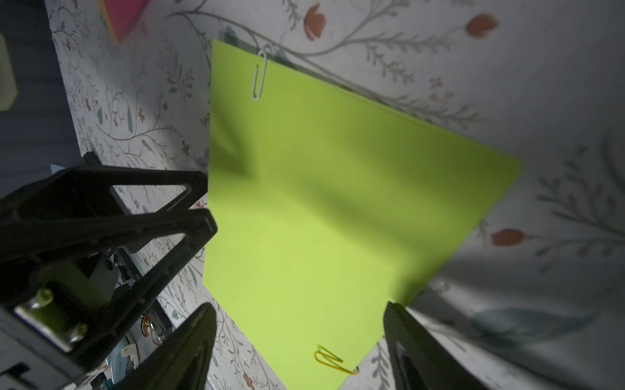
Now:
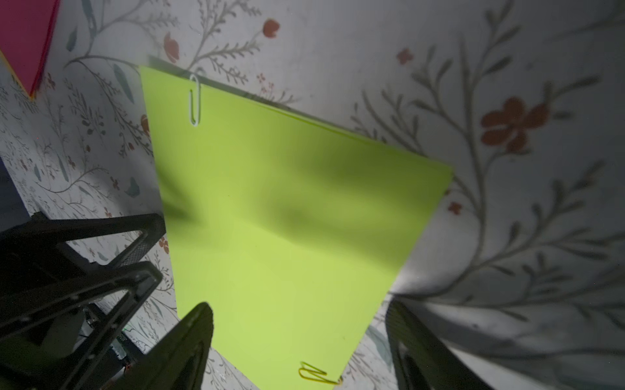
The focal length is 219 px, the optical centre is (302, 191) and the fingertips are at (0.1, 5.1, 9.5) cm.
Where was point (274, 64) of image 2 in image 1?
[465, 70]
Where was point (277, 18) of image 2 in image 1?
[498, 15]
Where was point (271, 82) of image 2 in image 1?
[451, 91]
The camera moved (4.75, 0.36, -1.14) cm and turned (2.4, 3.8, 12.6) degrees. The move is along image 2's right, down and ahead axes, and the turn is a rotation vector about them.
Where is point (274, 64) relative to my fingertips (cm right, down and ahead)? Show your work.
Same point in image 1: (465, 70)
Lens distortion: small
Corrected for the turn = (465, 70) rotated by (-2.4, -3.8, -12.6) degrees = (413, 58)
Shift in x = 413 − 274 = 139 px
Pixels from centre = 413 − 302 = 111 px
Depth = (focal length × move right − pixels from centre × move ahead) / shift = (219 × 4.75 − 111 × (-1.14)) / 139 = (1040.25 − (-126.54)) / 139 = 1166.79 / 139 = 8.4 cm
Right of the camera ≈ -1.1 cm
Down from the camera ≈ -4.5 cm
Offset = (right, down, depth) − fingertips = (-1.1, -4.5, 8.4) − (0.1, 5.1, 9.5) = (-1.2, -9.6, -1.1) cm
Is that point where the fingertips would close? no
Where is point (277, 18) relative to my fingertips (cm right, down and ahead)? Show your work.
Same point in image 1: (498, 15)
Lens distortion: small
Corrected for the turn = (498, 15) rotated by (-2.4, -3.8, -12.6) degrees = (430, 4)
Shift in x = 430 − 277 = 153 px
Pixels from centre = 430 − 302 = 128 px
Depth = (focal length × move right − pixels from centre × move ahead) / shift = (219 × 4.75 − 128 × (-1.14)) / 153 = (1040.25 − (-145.92)) / 153 = 1186.17 / 153 = 7.8 cm
Right of the camera ≈ -0.9 cm
Down from the camera ≈ -5.7 cm
Offset = (right, down, depth) − fingertips = (-0.9, -5.7, 7.8) − (0.1, 5.1, 9.5) = (-1.0, -10.8, -1.7) cm
Is that point where the fingertips would close? no
